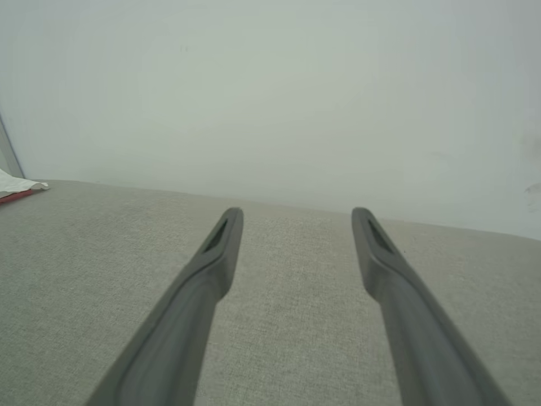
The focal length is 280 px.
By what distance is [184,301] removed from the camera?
73 millimetres

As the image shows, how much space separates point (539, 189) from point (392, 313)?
2.212ft

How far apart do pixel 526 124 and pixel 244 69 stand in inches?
22.16

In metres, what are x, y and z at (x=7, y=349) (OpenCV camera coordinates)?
(-0.217, 0.121, 0.232)

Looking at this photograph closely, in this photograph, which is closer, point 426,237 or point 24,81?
point 426,237

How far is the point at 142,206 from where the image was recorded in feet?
1.511

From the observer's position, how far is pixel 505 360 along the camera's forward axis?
206mm

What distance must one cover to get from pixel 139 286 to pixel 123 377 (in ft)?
0.858

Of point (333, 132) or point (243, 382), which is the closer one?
point (243, 382)

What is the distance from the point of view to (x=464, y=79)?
466 millimetres

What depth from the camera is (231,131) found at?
640 millimetres

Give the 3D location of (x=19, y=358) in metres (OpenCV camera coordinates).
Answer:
(-0.201, 0.125, 0.225)

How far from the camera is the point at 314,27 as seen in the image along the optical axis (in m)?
0.505

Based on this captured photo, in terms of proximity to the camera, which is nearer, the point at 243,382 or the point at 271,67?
the point at 243,382

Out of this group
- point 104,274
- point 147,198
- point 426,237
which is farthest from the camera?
point 147,198

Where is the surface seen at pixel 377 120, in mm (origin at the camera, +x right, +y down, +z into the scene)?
(217, -168, 539)

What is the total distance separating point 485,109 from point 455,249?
31.3cm

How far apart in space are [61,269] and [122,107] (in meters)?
0.509

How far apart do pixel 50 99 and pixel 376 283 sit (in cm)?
95.6

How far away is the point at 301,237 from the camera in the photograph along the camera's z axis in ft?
1.214

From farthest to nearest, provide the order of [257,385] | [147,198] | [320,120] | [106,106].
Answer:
1. [106,106]
2. [320,120]
3. [147,198]
4. [257,385]

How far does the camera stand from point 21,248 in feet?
1.160

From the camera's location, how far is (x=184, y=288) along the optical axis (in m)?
0.077
